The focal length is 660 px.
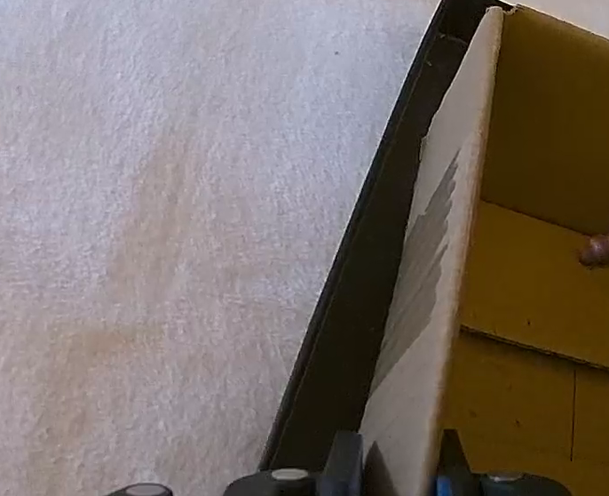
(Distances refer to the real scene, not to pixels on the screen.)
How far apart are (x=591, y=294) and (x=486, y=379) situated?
58 millimetres

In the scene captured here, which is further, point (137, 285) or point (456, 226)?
point (137, 285)

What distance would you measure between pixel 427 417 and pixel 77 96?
19.7cm

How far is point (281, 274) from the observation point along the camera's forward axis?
0.223 m

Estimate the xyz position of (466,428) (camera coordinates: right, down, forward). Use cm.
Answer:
(4.8, 5.5, 19.0)

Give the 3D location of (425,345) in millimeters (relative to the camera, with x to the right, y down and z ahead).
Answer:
(25, 20, 135)

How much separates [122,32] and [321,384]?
18.2 centimetres

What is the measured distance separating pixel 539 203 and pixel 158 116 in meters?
0.150

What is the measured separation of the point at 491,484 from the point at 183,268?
0.142 meters

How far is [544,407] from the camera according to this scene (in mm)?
197

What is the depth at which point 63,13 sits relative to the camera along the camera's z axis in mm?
277

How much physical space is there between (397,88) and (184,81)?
9.4 cm

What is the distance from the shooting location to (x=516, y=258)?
228 millimetres

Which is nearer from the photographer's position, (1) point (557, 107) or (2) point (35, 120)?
(1) point (557, 107)

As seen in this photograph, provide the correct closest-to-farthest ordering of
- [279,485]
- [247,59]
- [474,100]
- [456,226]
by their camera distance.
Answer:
[279,485] → [456,226] → [474,100] → [247,59]

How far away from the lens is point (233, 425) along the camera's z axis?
7.46 inches

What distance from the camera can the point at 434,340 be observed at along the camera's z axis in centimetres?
13.1

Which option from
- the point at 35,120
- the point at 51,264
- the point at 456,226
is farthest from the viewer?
the point at 35,120

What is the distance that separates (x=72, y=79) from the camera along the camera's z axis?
10.01 inches

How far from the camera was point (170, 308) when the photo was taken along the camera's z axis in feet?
0.678

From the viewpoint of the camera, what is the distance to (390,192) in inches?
8.95

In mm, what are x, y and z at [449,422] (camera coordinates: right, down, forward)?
(43, 52, 190)
